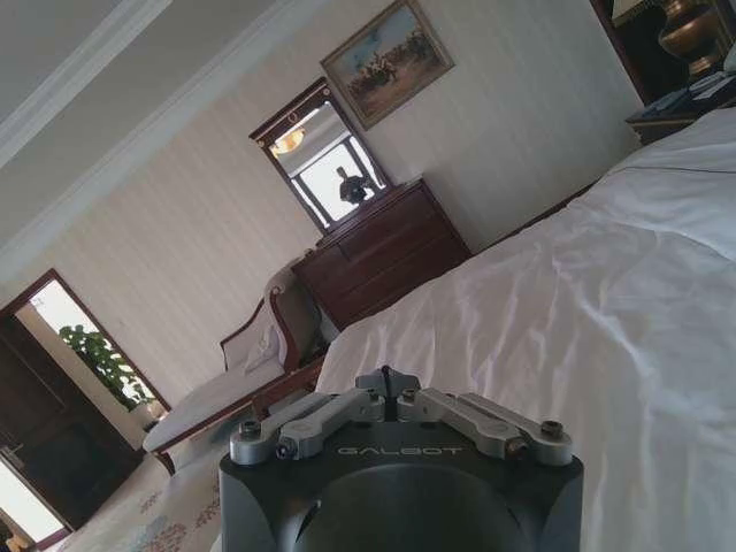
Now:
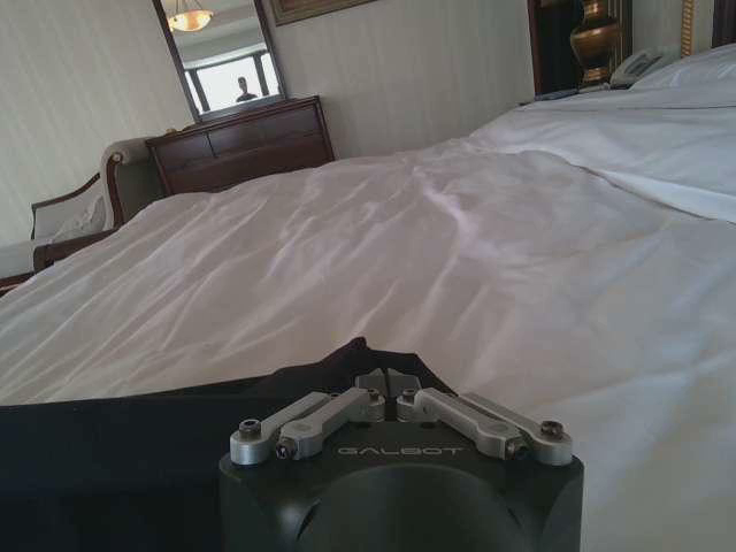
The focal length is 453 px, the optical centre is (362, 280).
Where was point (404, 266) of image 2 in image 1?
[605, 428]
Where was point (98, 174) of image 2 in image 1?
[261, 304]
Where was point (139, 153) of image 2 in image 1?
[290, 280]
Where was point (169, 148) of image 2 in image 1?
[311, 267]
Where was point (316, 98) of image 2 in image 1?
[421, 181]
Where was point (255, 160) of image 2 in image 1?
[384, 252]
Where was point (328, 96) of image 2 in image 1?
[428, 171]
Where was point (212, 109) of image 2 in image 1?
[333, 218]
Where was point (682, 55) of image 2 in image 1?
out of view
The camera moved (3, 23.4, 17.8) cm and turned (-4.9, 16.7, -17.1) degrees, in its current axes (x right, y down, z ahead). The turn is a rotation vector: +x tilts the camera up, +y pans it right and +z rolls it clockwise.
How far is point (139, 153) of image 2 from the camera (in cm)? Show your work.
Same point in image 1: (290, 280)
Lens distortion: small
With the camera's turn undone = (290, 280) rotated by (4.9, -16.7, 17.1) degrees = (155, 195)
Shift in y = 195 - 153 = 42 px
Pixels from centre = 195 - 280 = -85 px
Depth = (focal length · move down - pixels from centre · move ahead) / shift = (453 · 23.4 - (-85) · 17.8) / 42 = (10600.2 - (-1513)) / 42 = 12113.2 / 42 = 288.4 cm
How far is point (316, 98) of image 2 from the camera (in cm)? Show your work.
Same point in image 1: (421, 181)
Lens distortion: small
With the camera's turn undone = (421, 181) rotated by (4.9, -16.7, 17.1) degrees = (323, 143)
Shift in y = 143 - 98 = 45 px
Pixels from centre = 143 - 280 = -137 px
Depth = (focal length · move down - pixels from centre · move ahead) / shift = (453 · 23.4 - (-137) · 17.8) / 45 = (10600.2 - (-2438.6)) / 45 = 13038.8 / 45 = 289.8 cm
